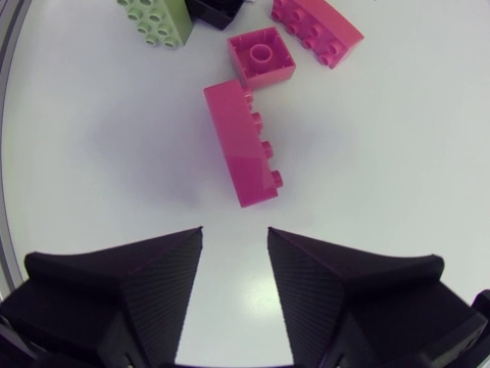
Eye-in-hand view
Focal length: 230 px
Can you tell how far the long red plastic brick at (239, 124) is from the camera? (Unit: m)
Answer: 0.112 meters
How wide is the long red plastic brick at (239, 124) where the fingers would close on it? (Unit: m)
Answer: 0.019 meters
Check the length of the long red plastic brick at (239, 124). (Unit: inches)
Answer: 2.5 inches
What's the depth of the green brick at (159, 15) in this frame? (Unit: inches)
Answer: 4.1 inches
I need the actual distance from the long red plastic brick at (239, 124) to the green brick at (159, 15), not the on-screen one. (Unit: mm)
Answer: 78 millimeters
